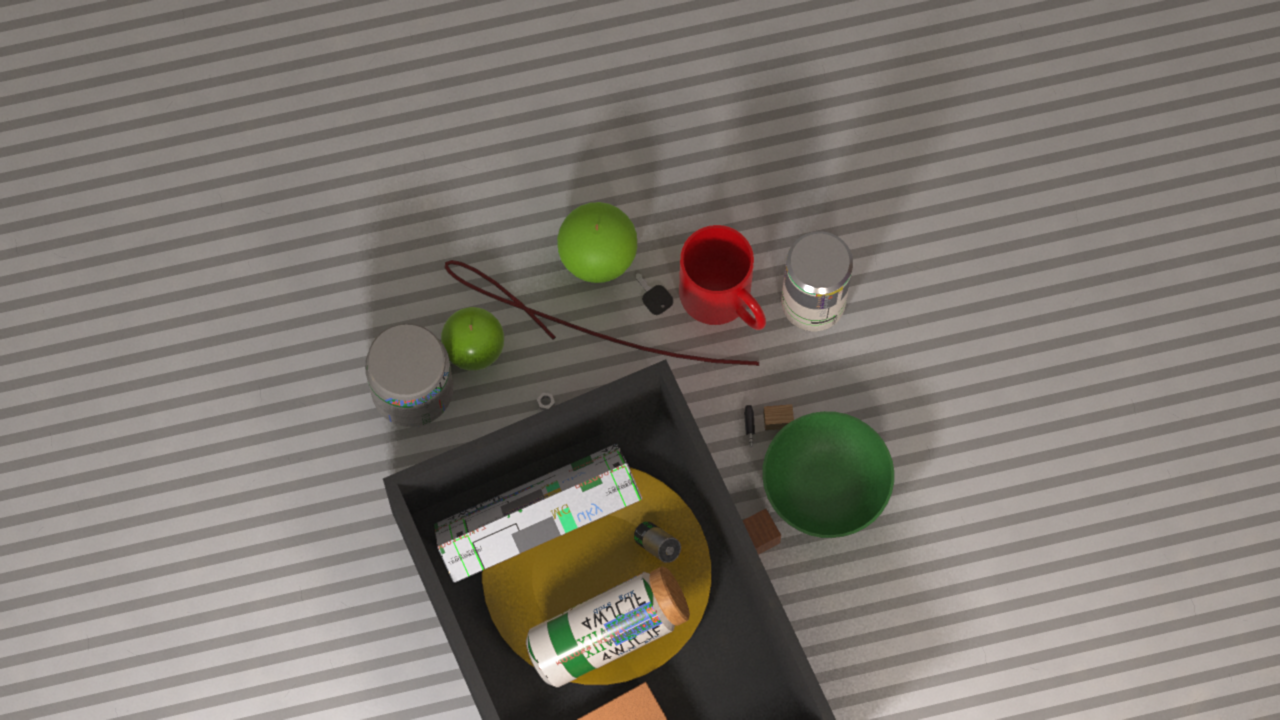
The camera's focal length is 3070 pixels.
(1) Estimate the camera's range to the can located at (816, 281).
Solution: 9.9 ft
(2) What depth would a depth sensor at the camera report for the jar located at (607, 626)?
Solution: 9.6 ft
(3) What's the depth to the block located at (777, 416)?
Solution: 10.1 ft
